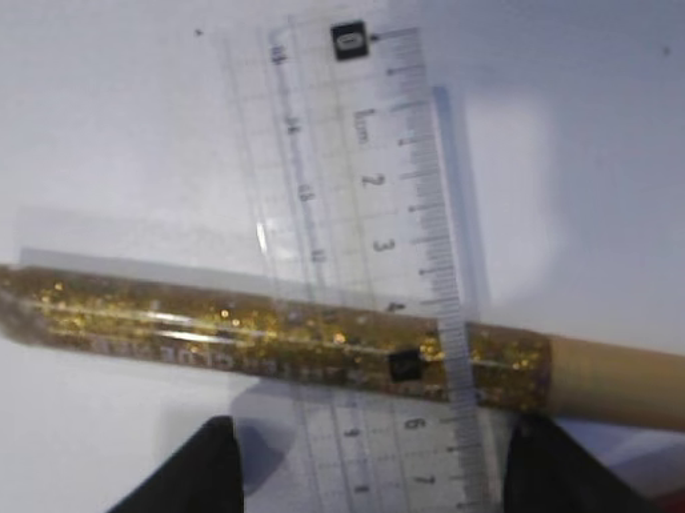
1. hmm, the gold glue tube located at (304, 343)... left of my hand or right?
left
2. What depth does the camera see the gold glue tube located at (304, 343) at? Report lengths in millimetres. No need to be exact.
108
